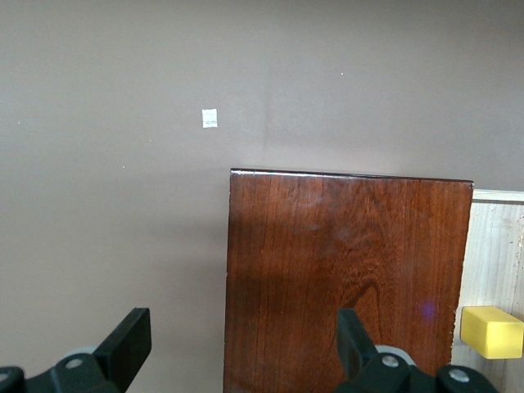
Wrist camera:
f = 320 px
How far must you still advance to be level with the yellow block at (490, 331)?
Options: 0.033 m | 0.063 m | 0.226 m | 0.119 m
0.226 m
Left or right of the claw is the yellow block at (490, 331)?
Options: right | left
right
